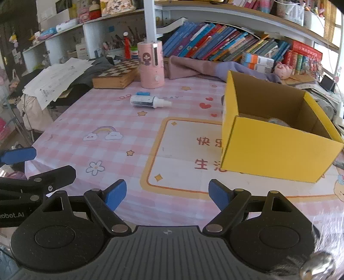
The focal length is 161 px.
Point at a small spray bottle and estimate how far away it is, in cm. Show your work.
Position in the image: (148, 101)
Edge pixels: (129, 99), (171, 104)
Apparent size = √((171 - 129)² + (104 - 99)²) = 42 px
True size ≈ 11.8 cm
Depth = focal length × true size / apparent size = 161 × 11.8 / 42 = 45.2 cm
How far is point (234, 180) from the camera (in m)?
0.264
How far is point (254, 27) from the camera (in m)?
0.602
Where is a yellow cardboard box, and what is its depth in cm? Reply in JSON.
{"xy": [277, 151], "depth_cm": 21.5}
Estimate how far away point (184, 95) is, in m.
0.494
